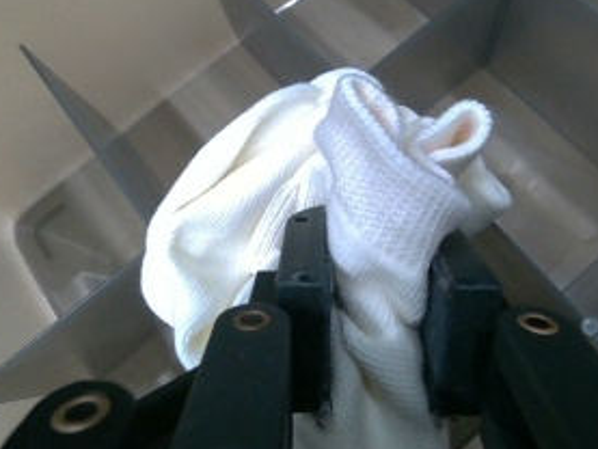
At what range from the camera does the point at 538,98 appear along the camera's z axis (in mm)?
151

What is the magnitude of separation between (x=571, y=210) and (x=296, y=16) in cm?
12.2

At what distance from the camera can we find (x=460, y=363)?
7.6 cm

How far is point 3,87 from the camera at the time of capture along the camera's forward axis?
0.137 meters

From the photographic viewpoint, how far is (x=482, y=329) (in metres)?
0.073

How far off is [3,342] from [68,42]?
9.0 cm

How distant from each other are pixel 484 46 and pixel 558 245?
68 mm

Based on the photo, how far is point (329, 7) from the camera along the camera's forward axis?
0.588 feet

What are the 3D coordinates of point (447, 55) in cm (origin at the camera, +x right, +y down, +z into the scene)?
(4.4, -5.0, 13.5)

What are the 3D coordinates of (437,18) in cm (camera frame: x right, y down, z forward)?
(3.5, -5.2, 11.4)

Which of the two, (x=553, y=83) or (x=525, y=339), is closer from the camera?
(x=525, y=339)

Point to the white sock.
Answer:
(329,201)

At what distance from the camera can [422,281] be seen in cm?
8.1

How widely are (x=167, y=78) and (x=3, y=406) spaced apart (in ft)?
0.381

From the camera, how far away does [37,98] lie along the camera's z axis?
0.482 feet

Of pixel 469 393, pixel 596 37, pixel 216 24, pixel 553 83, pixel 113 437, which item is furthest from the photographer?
pixel 216 24

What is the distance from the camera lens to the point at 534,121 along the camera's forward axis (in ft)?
0.512

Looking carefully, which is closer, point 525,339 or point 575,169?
point 525,339
